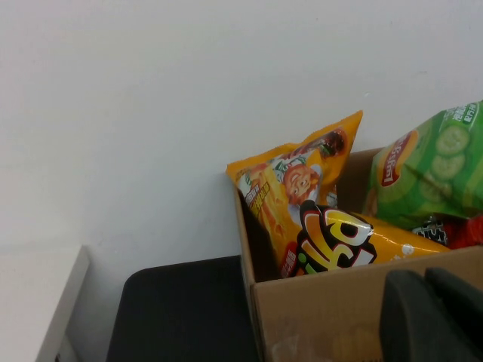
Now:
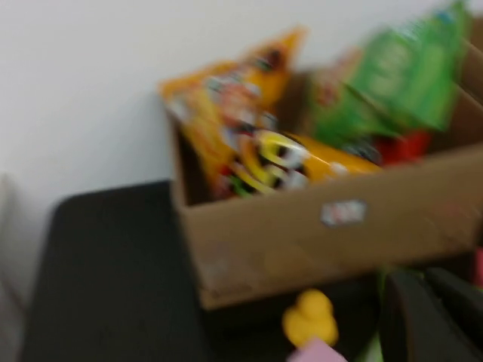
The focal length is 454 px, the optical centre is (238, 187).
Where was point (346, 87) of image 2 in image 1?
[406, 168]
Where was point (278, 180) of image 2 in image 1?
[344, 258]
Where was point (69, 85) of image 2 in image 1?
[149, 169]
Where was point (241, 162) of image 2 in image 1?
[308, 240]
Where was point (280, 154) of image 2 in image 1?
[346, 232]
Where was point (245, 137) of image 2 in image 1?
[311, 216]
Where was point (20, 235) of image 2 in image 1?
[94, 308]
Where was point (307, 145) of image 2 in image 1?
[372, 224]
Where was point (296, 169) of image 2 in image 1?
[362, 247]
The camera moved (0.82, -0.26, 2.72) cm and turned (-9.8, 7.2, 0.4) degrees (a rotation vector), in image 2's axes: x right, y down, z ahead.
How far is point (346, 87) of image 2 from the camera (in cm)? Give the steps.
In image 1: (406, 168)
Lens distortion: small
With the camera's turn undone = (406, 168) rotated by (9.8, -7.2, -0.4) degrees = (346, 90)
Shift in y = 90 - 87 = 3 px, too small to triangulate
Depth ≈ 42.6 cm
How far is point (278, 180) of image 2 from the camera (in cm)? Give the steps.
In image 1: (344, 258)
Lens distortion: small
With the camera's turn undone = (344, 258) rotated by (9.8, -7.2, -0.4) degrees = (284, 179)
Shift in x = 284 - 278 = 6 px, too small to triangulate
Depth ≈ 42.5 cm
